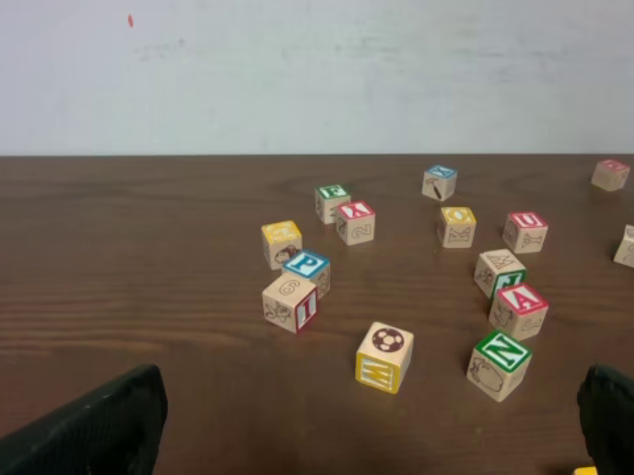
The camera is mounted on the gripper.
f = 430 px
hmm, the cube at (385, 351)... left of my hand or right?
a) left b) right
b) right

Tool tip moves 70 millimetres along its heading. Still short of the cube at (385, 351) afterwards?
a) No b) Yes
b) Yes

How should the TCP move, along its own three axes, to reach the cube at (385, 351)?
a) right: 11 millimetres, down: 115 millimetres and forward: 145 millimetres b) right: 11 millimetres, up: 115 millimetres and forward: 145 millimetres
a) right: 11 millimetres, down: 115 millimetres and forward: 145 millimetres

